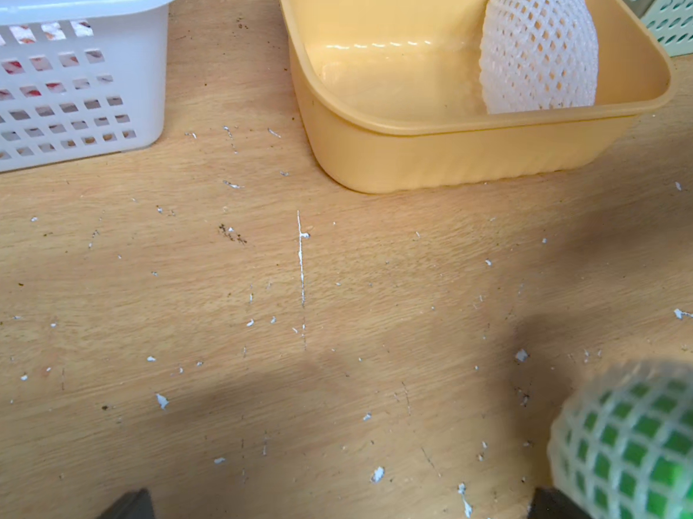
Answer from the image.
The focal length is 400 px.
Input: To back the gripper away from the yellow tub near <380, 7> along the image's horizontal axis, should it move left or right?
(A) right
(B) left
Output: B
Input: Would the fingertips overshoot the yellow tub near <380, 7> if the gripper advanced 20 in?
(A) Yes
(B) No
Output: A
